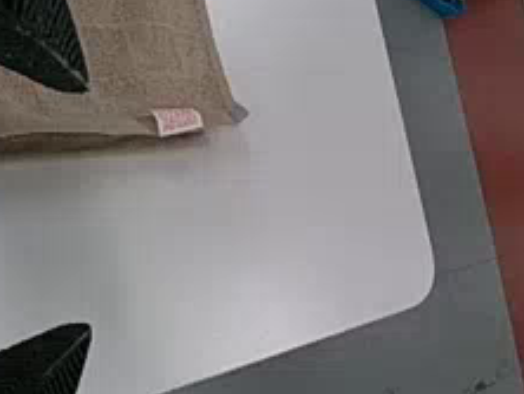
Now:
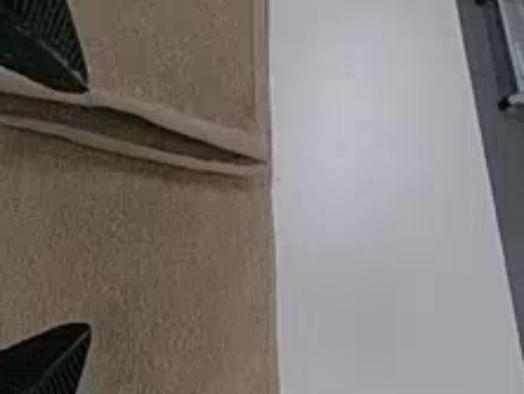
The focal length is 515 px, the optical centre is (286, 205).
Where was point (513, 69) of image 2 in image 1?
out of view
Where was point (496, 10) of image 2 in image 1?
out of view
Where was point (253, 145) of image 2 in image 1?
out of view
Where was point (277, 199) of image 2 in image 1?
out of view
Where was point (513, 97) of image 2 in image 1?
out of view
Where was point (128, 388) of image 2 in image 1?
out of view
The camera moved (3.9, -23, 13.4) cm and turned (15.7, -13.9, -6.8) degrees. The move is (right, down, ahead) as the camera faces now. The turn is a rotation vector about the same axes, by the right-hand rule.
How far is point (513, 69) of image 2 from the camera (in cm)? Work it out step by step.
Match in image 1: out of view, so can't triangulate
Depth by eye: about 187.6 cm
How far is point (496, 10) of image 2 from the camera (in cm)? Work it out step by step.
Match in image 1: out of view, so can't triangulate
Depth by eye: about 205.3 cm
